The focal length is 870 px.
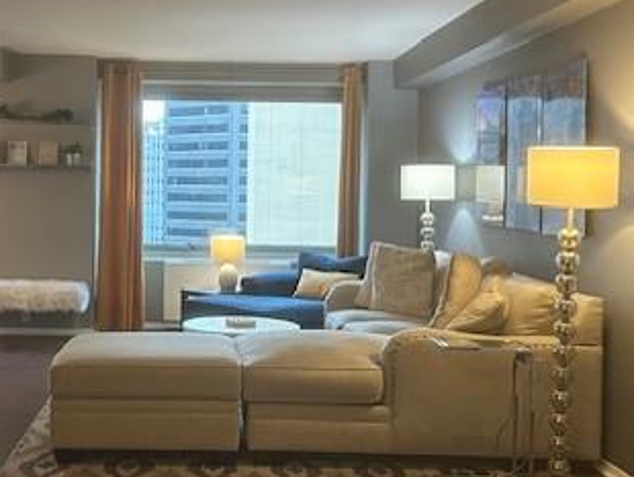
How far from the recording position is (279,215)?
839 cm

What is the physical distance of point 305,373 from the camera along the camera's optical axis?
4.11m

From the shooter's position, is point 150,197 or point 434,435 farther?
point 150,197

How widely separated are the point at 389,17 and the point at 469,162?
4.31ft

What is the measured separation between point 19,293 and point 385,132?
11.4 ft

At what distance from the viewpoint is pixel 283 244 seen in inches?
330

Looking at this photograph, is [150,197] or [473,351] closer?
[473,351]

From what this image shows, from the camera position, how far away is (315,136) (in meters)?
8.37

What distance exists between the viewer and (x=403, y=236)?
7.88 meters

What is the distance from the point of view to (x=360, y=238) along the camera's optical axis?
315 inches

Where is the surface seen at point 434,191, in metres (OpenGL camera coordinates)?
(0.86, 0.36, -6.68)

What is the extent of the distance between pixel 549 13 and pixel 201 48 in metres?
3.26

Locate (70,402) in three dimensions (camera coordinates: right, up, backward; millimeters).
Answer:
(-1145, -764, -3967)

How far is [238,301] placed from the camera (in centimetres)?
645

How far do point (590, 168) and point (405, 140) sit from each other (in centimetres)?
408

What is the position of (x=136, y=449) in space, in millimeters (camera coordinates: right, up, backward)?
(-846, -984, -4028)

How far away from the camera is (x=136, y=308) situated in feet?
25.4

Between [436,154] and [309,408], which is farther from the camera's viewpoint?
[436,154]

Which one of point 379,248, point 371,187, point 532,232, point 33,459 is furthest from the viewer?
point 371,187

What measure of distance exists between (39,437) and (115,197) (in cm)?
360

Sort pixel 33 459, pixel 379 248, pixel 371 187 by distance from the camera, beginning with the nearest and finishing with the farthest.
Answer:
1. pixel 33 459
2. pixel 379 248
3. pixel 371 187

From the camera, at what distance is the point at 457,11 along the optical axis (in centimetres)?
570

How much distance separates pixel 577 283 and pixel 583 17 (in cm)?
136
